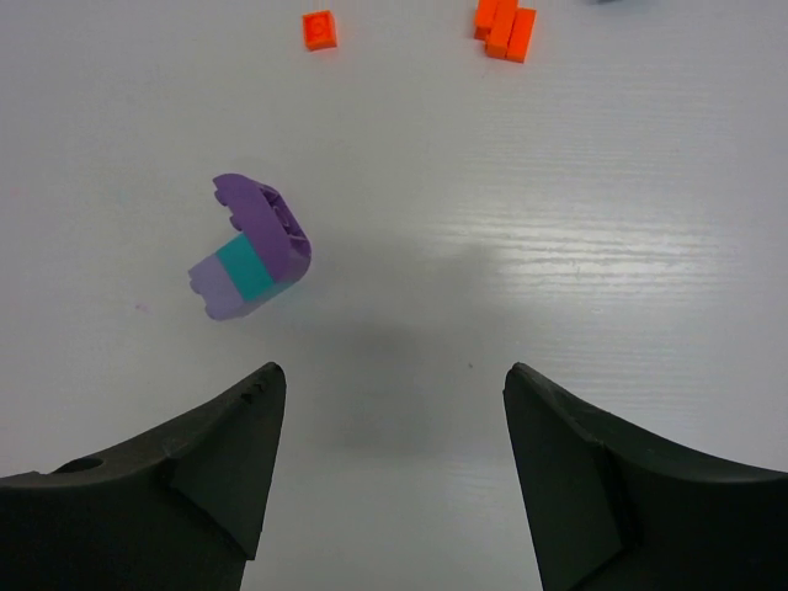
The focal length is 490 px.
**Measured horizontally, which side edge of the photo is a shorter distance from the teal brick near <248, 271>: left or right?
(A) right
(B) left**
B

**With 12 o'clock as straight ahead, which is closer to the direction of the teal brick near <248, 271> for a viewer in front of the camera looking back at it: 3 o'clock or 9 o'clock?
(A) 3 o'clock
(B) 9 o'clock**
A

